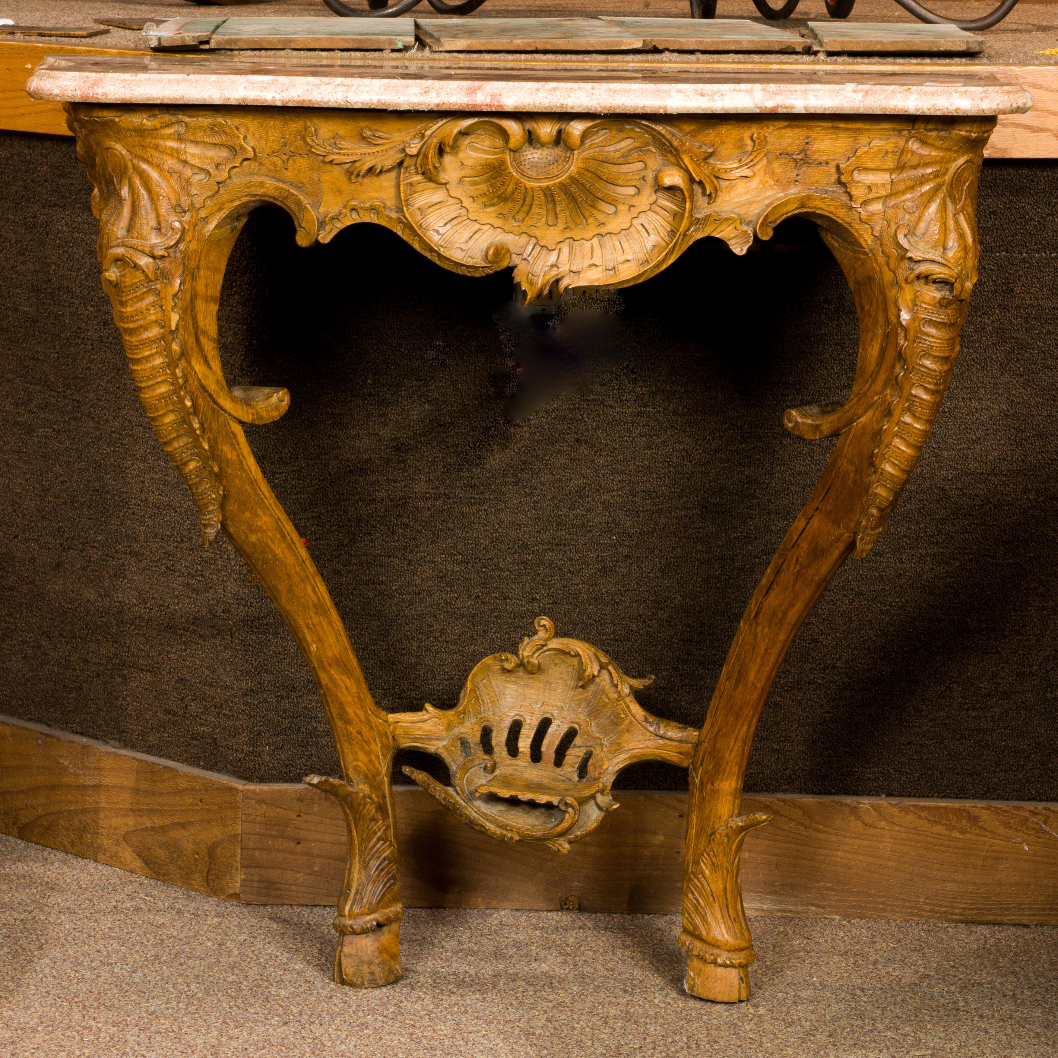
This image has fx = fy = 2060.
Weighing the pierced shell medallion against the beige marble slab at <523, 91> for camera distance, the nearer is the beige marble slab.
Point <34, 409> lies at roughly 2.23 m from the camera.
The straight-line distance between the wooden leg foot at <369, 957> and the beige marble slab at <523, 91> is 0.89 m.
Looking through the camera, the wooden leg foot at <369, 957> is about 2.06 m away.
